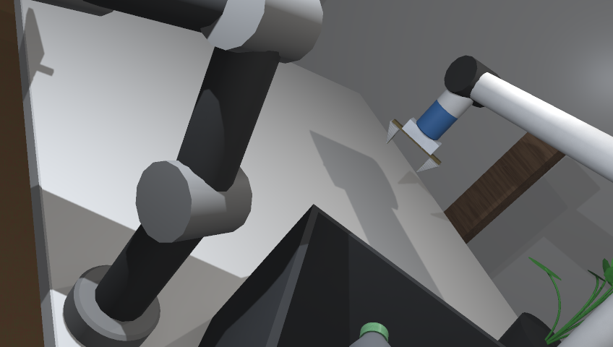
(1) Checking: how far is the point at <467, 164> from my camera right now? (in m)
Solution: 2.86m
(2) The point at <588, 87> is how far from the camera? (in m)
Solution: 2.54m
(3) What is the direct line distance between the point at <467, 164> and the point at <391, 176>? (in m)
Solution: 1.52m
(4) Please report the distance between the lens and the point at <391, 176>. (in m)
Solution: 1.47m
(5) Quick one: the point at <376, 189> or the point at <79, 143>, which is farther out from the camera?
Solution: The point at <376, 189>
(6) Could you estimate how far the point at <9, 267> is from the camera? (in m)
Solution: 1.42m
(7) How far is the point at <426, 212> to the point at <588, 87>? (in m)
Solution: 1.56m
